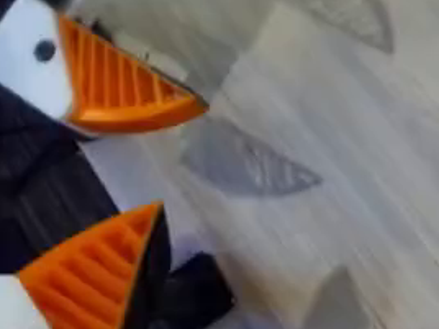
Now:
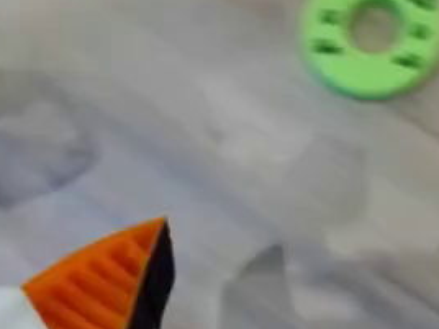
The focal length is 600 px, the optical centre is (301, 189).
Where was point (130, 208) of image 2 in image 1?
[370, 178]
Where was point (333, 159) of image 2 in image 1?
out of view
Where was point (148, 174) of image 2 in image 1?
[396, 151]
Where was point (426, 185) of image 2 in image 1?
out of view
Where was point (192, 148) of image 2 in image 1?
out of view
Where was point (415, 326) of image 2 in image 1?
out of view
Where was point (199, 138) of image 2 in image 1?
out of view
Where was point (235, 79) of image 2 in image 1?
out of view
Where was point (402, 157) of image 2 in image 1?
out of view
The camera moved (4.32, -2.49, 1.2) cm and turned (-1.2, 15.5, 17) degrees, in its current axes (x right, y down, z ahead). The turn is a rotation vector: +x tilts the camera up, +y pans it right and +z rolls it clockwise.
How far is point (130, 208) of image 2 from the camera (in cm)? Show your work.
In image 1: (370, 178)
Lens distortion: small
Corrected for the turn = (370, 178) rotated by (1.2, -15.5, -17) degrees = (201, 170)
Shift in x = 201 - 130 = 71 px
Pixels from centre = 201 - 301 = -100 px
Depth = (focal length · move right - pixels from centre · move ahead) / shift = (600 · 4.32 - (-100) · 1.2) / 71 = (2592 - (-120)) / 71 = 2712 / 71 = 38.2 cm
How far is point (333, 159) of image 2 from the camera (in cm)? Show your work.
In image 1: out of view, so can't triangulate
Depth by eye ≈ 38.2 cm
